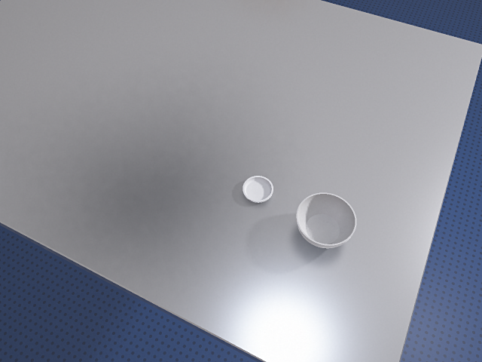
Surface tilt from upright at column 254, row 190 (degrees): 90°
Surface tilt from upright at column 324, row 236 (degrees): 90°
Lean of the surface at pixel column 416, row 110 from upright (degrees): 90°
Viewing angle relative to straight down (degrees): 33°
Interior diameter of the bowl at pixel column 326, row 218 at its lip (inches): 4 inches
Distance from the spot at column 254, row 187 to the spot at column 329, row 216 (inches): 6 inches
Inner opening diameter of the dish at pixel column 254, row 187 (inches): 2 inches
